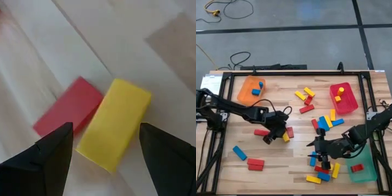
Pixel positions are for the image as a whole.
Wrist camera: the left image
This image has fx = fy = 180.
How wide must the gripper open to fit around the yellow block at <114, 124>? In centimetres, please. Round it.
3 cm.

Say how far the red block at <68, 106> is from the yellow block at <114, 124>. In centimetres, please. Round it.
4 cm.

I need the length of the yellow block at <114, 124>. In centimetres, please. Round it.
6 cm.

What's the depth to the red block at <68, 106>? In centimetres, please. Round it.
14 cm.

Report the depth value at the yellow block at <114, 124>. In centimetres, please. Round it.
12 cm.

